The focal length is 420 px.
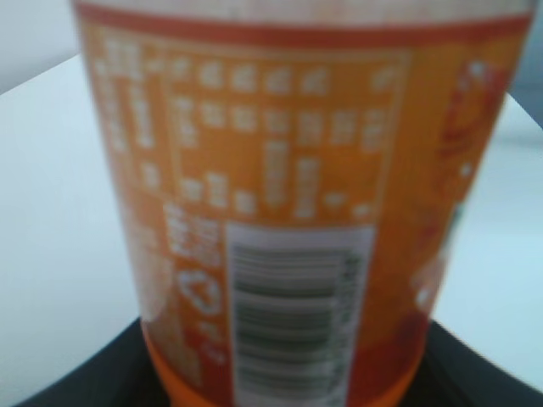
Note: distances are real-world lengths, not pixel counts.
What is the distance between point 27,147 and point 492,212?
0.353m

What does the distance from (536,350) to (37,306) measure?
0.794 feet

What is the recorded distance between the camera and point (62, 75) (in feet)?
1.564

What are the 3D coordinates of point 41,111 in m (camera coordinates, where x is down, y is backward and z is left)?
(-0.074, -0.400, 0.218)

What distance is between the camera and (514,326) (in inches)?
8.03

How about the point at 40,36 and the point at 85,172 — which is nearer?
the point at 85,172

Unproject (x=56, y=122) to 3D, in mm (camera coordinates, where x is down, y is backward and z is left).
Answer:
(-61, -384, 196)

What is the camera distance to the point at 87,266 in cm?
24.0

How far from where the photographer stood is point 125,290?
22.6 centimetres

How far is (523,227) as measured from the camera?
0.261m

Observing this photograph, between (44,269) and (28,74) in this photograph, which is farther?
(28,74)

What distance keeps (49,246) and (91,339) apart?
7.9 cm

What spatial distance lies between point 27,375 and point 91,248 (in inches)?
3.27

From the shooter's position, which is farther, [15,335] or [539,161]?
[539,161]

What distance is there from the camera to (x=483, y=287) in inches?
8.71

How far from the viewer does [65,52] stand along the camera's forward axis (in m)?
0.520

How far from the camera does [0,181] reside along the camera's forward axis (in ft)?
0.995

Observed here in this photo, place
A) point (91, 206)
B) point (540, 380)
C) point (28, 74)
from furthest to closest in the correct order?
point (28, 74)
point (91, 206)
point (540, 380)

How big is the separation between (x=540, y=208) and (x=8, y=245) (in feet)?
1.099

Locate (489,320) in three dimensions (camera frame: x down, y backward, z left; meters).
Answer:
(0.064, -0.206, -0.107)

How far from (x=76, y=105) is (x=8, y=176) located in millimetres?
131

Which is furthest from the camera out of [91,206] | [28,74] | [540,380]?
[28,74]

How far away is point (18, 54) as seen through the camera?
46.0cm
